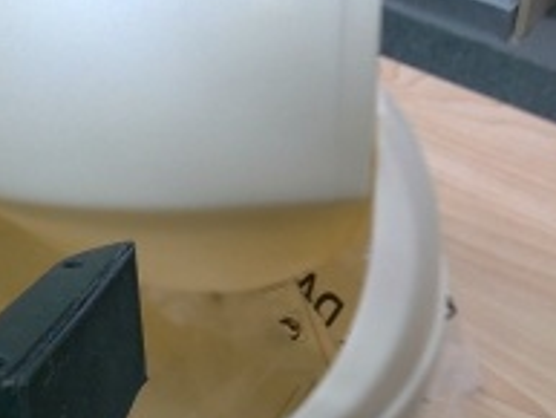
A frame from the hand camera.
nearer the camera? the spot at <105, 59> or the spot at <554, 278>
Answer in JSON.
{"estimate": "spot at <105, 59>"}

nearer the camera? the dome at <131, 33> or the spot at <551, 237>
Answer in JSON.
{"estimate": "dome at <131, 33>"}

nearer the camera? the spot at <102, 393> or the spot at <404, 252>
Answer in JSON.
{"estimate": "spot at <102, 393>"}

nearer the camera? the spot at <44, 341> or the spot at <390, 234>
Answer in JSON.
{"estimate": "spot at <44, 341>"}

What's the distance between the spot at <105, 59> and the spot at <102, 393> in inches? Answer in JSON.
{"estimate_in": 2.1}

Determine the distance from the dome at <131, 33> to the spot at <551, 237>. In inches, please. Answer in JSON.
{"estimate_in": 11.3}

